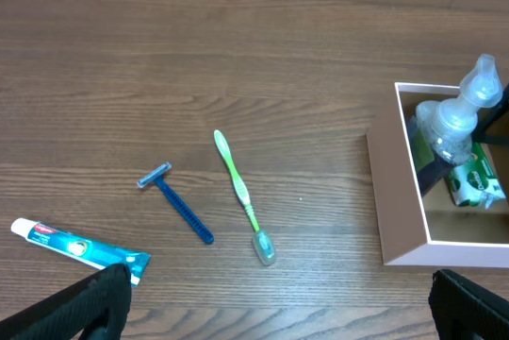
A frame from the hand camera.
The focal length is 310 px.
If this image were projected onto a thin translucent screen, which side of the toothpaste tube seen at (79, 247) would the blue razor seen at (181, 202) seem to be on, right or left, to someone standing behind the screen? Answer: left
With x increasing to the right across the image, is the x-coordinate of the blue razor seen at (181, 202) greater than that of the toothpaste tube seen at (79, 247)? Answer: yes
